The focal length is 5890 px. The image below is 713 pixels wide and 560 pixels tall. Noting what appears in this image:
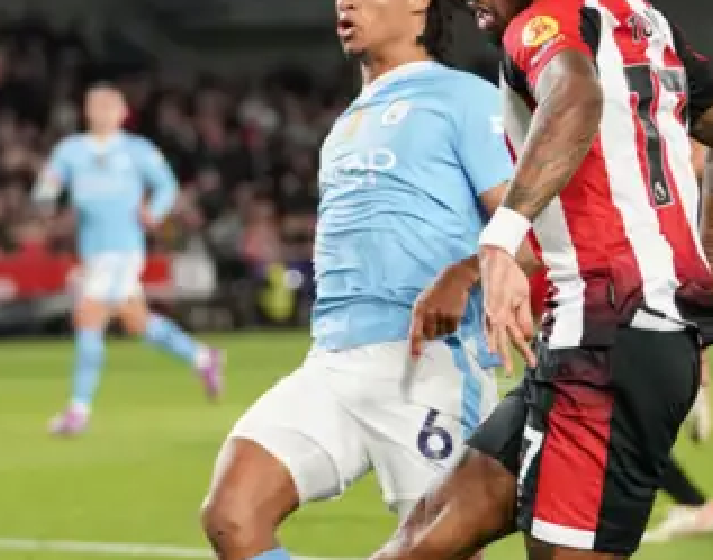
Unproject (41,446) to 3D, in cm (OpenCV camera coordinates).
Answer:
(-216, 114, 4030)

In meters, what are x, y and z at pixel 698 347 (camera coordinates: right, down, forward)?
(0.76, 0.15, 13.12)

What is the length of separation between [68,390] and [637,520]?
4183 centimetres

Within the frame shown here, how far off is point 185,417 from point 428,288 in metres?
31.4

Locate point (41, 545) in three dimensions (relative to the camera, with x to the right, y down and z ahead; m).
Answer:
(-1.48, 1.25, 27.63)

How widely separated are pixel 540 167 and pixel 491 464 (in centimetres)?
143

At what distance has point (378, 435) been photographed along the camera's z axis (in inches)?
603

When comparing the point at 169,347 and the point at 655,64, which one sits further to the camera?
the point at 169,347

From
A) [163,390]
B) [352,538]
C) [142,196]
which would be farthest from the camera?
[163,390]

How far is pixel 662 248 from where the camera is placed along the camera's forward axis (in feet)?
42.5

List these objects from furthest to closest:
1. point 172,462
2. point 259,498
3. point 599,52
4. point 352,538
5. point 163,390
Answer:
point 163,390 → point 172,462 → point 352,538 → point 259,498 → point 599,52

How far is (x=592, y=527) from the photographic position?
1283cm

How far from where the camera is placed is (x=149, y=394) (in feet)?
174

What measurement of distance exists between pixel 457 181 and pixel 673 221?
2.75 metres

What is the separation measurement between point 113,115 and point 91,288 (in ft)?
5.99

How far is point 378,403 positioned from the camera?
50.3ft

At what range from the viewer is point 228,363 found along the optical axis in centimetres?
6270

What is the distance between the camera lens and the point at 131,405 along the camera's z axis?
163ft

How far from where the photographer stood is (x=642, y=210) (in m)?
13.0

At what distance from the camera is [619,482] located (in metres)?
12.9

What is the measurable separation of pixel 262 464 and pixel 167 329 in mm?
31121

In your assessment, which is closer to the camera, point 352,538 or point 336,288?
point 336,288

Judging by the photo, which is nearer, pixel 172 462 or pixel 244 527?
pixel 244 527
